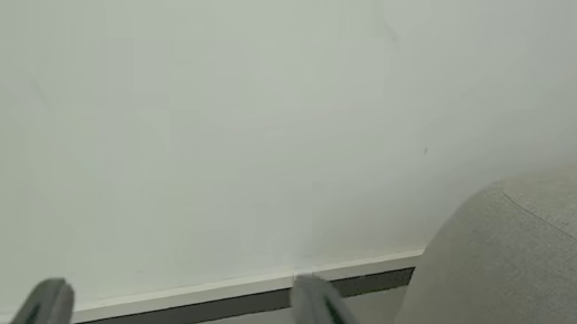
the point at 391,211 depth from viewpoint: 90.8 centimetres
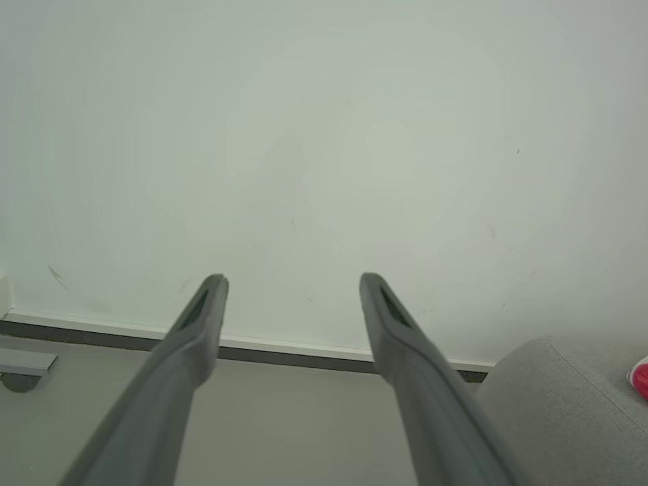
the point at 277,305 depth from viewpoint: 74.2 centimetres
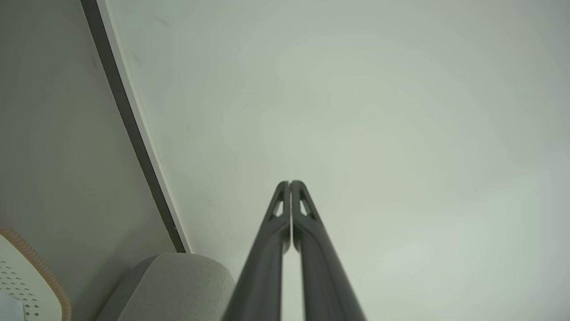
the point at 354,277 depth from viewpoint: 100.5 centimetres
